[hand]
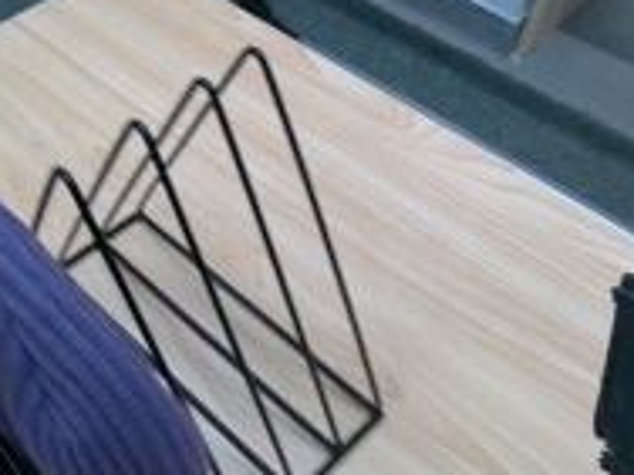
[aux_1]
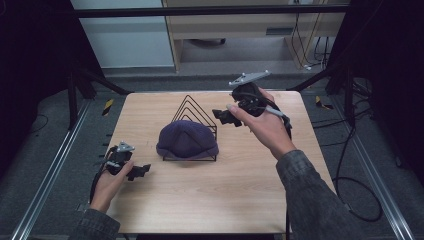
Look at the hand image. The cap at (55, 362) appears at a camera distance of 20.1 centimeters.
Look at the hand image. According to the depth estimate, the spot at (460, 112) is 142.7 centimeters from the camera.
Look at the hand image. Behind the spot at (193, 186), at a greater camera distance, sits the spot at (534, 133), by 94.7 centimeters.
